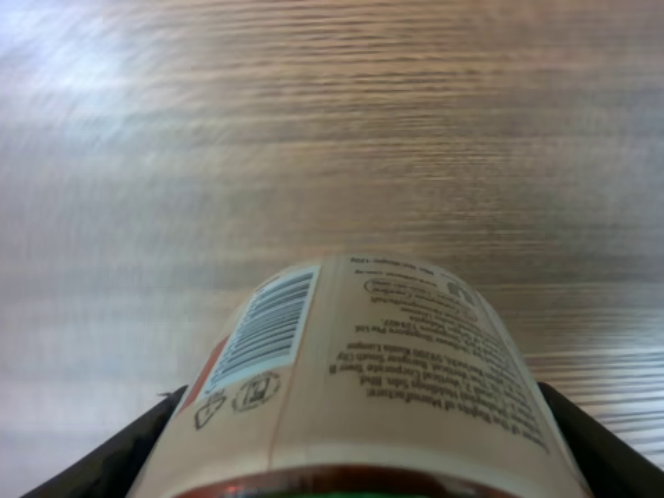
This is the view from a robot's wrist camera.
Which is closer to the camera if you compare the point at 188,313 and the point at 270,105?
(A) the point at 270,105
(B) the point at 188,313
A
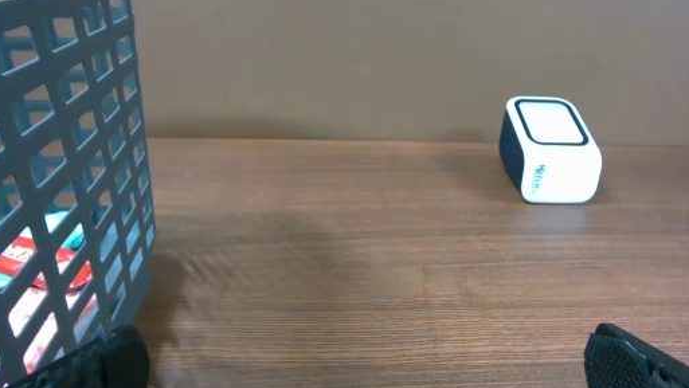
Which is closer to the camera if you compare the point at 642,91 and the point at 623,239?
(A) the point at 623,239
(B) the point at 642,91
A
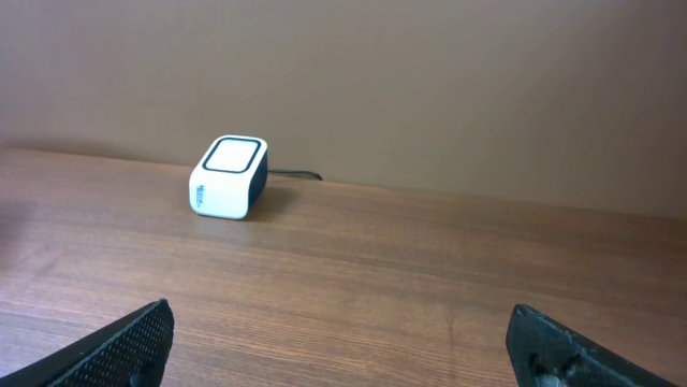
Which is closer to the camera if you compare the point at 348,340 and the point at 473,131?
(A) the point at 473,131
(B) the point at 348,340
B
